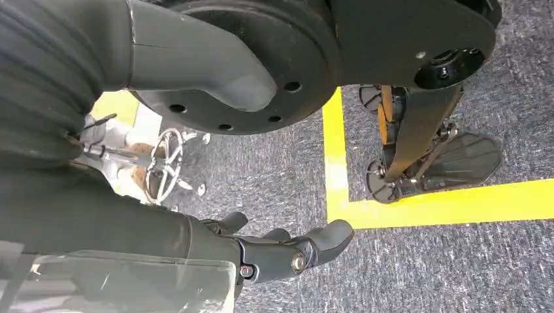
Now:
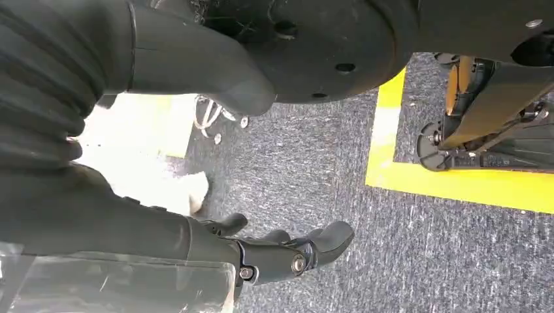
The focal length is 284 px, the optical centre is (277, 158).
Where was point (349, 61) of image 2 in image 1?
[295, 80]
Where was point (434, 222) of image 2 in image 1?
[398, 252]
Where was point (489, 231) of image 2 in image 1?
[446, 249]
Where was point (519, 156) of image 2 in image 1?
[450, 176]
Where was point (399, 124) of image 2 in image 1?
[347, 167]
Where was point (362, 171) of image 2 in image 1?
[323, 217]
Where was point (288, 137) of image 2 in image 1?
[247, 197]
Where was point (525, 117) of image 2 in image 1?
[442, 136]
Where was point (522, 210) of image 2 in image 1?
[467, 224]
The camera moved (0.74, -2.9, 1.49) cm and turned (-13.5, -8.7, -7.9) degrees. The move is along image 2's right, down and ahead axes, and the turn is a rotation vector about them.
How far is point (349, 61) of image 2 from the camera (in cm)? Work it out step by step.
Same point in image 1: (295, 80)
Lens distortion: small
Without the rotation = (295, 80) rotated by (13.5, 8.7, 7.9) degrees = (360, 5)
Disparity in y = 5 - 61 = -56 px
Pixels from centre = 5 - 158 = -153 px
Depth = (focal length · move down - pixels from centre · move ahead) / disparity = (284 · (-2.9) - (-153) · 1.49) / (-56) = (-823.6 - (-227.97)) / (-56) = -595.63 / (-56) = 10.6 cm
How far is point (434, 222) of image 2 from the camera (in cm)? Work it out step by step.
Same point in image 1: (398, 252)
Lens distortion: small
Without the rotation = (398, 252) rotated by (13.5, 8.7, 7.9) degrees = (434, 205)
Disparity in y = 205 - 222 = -17 px
Pixels from centre = 205 - 158 = 47 px
Depth = (focal length · move down - pixels from centre · move ahead) / disparity = (284 · (-2.9) - 47 · 1.49) / (-17) = (-823.6 - 70.03) / (-17) = -893.63 / (-17) = 52.6 cm
